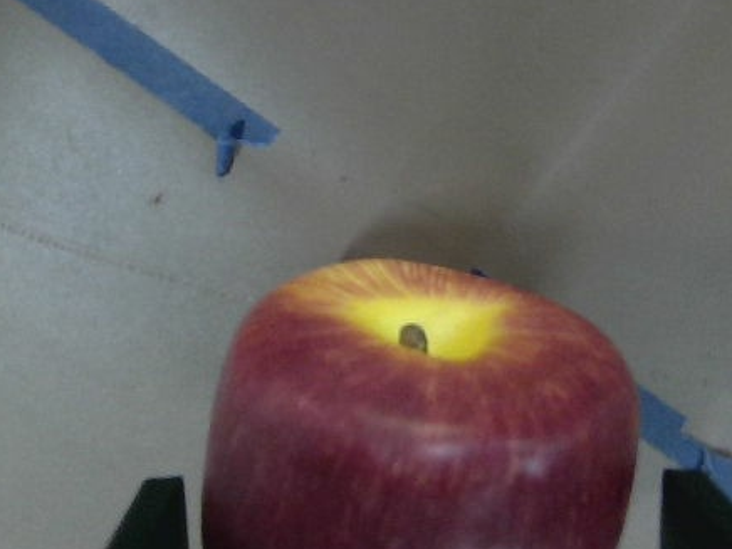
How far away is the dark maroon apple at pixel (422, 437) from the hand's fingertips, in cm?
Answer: About 6.1 centimeters
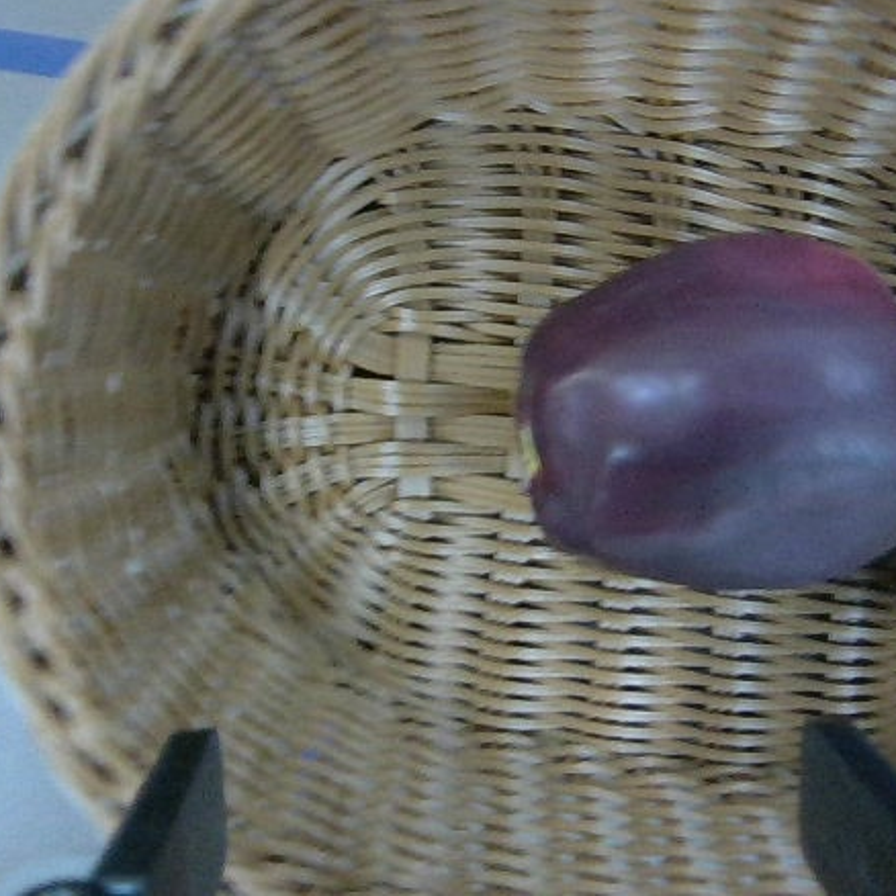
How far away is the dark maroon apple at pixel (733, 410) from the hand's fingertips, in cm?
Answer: About 7.7 centimeters
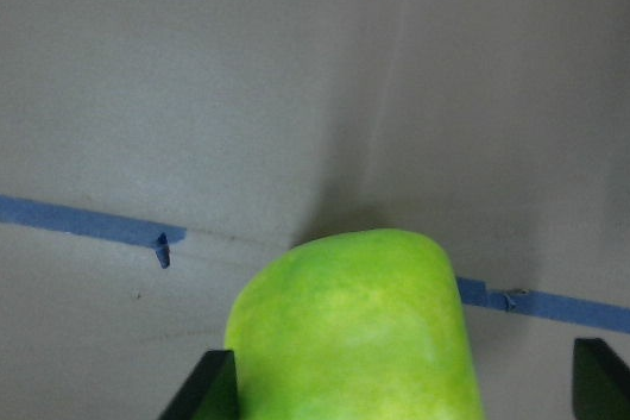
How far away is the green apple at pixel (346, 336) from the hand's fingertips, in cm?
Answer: About 2.3 centimeters
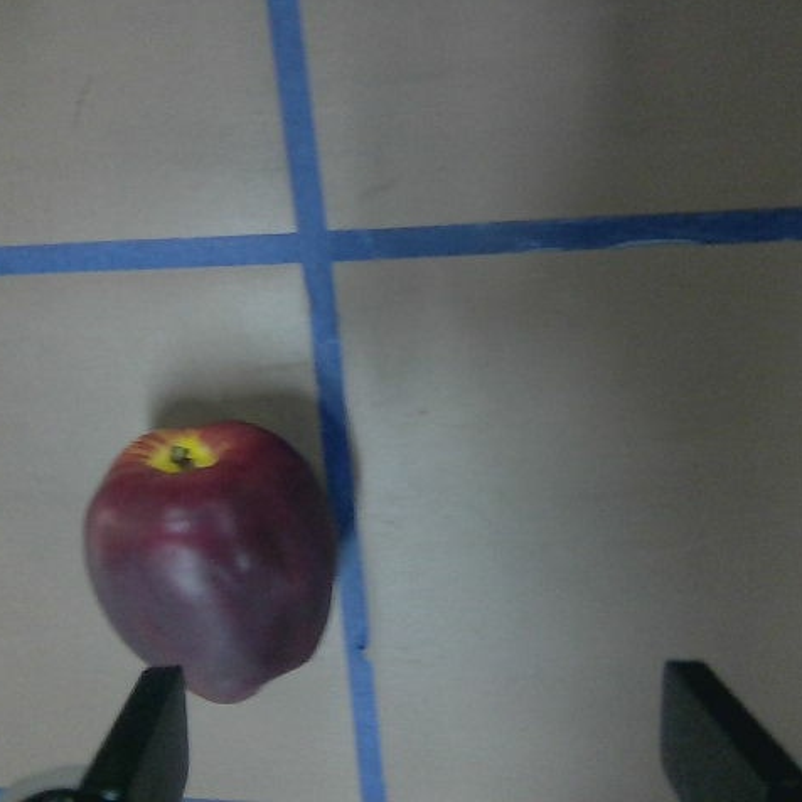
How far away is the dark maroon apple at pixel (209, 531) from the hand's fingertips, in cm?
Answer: About 8.6 centimeters
